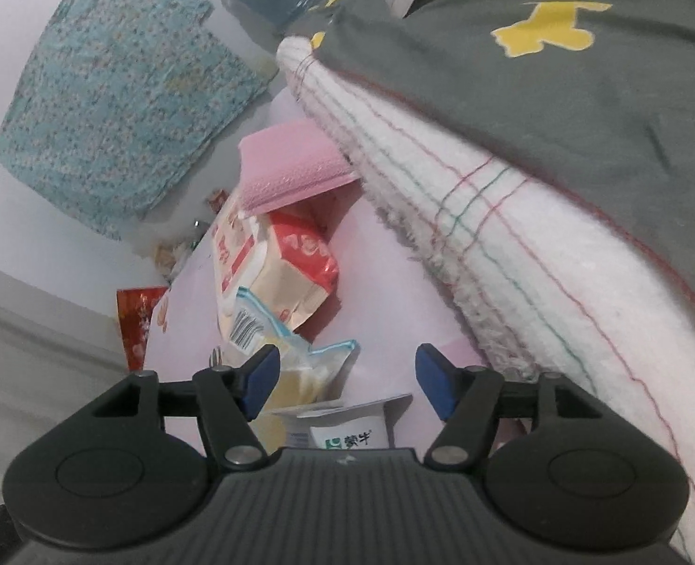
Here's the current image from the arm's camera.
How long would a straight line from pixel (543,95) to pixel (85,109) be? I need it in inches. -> 74.2 inches.
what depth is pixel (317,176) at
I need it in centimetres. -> 23.9 centimetres.
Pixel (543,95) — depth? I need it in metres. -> 0.149 metres.
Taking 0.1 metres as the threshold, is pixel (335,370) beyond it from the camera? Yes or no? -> Yes.
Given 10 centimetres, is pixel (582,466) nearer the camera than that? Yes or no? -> Yes.
